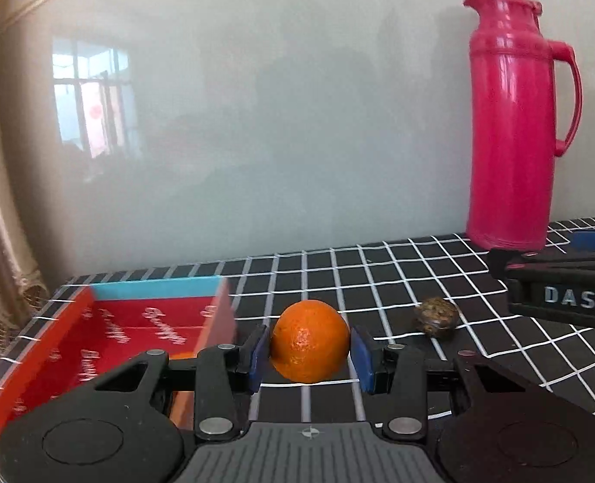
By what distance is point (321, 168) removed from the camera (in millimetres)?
463

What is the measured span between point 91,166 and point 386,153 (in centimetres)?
47.8

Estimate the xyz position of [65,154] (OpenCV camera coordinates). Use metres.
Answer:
(-0.406, -0.155, 0.443)

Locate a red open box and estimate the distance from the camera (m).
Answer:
(108, 342), 0.303 m

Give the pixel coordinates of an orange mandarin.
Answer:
[310,346]

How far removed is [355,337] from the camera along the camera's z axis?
0.13m

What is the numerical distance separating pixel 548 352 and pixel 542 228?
0.780 feet

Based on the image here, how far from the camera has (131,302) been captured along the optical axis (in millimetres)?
316

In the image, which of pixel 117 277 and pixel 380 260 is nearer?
pixel 380 260

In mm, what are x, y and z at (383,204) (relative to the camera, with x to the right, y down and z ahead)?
(131, -57, 482)

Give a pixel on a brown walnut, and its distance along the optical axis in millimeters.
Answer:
[435,322], 264 millimeters

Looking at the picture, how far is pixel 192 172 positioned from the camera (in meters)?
0.46

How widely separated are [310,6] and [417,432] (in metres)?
0.49

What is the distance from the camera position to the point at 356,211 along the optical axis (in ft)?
1.59

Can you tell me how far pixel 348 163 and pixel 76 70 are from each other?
19.01 inches

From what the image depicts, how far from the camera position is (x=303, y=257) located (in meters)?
0.45

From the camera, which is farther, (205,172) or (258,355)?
(205,172)

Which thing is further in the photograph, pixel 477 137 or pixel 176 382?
pixel 477 137

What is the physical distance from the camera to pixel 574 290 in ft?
0.31

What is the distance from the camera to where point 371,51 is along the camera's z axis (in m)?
0.40
